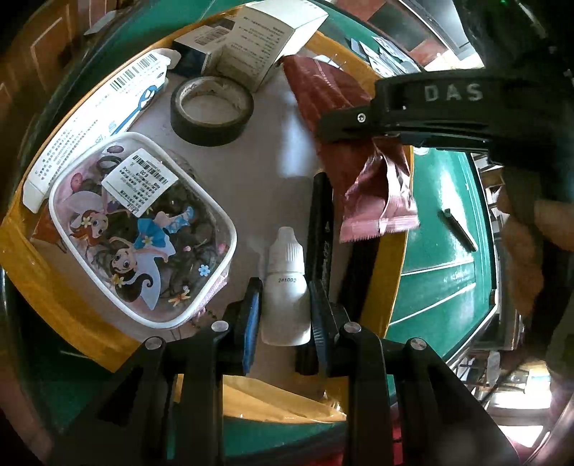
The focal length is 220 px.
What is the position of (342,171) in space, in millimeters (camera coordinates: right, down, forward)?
(31, -35, 115)

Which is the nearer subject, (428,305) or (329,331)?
(329,331)

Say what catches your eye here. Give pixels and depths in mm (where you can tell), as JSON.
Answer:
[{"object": "long white packet", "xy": [93, 118]}, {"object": "small pen", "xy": [459, 229], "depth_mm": 284}, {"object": "black tape roll", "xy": [212, 111], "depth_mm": 129}, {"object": "yellow-rimmed tray", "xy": [391, 263], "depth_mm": 138}, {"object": "small white dropper bottle", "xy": [287, 287], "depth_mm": 109}]

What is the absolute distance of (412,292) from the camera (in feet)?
0.65

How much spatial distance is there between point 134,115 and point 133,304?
11.7 cm

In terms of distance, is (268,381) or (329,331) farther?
(268,381)

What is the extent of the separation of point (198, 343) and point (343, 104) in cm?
15.4

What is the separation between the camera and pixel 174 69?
11.9 centimetres

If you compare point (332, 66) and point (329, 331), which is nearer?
point (329, 331)

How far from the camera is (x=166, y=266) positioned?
80 mm

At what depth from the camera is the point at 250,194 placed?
13.7cm

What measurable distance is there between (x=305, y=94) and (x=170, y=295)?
14.9 centimetres

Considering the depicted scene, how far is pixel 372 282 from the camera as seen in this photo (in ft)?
0.48

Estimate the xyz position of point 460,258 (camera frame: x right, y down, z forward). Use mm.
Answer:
(286, 38, 274)

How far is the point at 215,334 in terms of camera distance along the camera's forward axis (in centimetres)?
7.3

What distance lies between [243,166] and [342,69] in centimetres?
18.1

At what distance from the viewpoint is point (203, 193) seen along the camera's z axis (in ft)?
0.33

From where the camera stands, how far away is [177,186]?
9.4 centimetres
